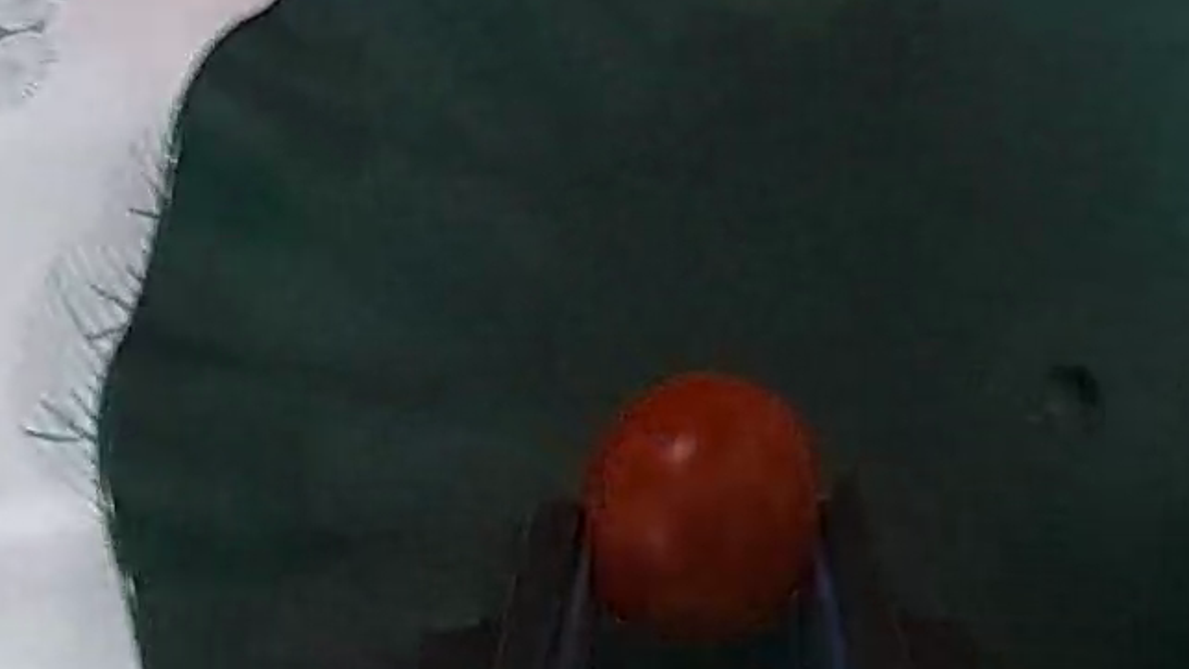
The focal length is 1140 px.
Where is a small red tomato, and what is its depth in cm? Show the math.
Pixel: (703, 485)
Endpoints: (701, 374), (701, 640)
Apparent size = 640 - 374 = 266 px
Actual size: about 2.7 cm
Depth = focal length * actual size / apparent size = 1140 * 2.7 / 266 = 11.6 cm
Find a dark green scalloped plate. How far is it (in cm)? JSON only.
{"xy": [1032, 100], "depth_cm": 16.5}
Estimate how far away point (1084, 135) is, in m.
0.163
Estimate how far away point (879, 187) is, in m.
0.157
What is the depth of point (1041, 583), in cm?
13.5
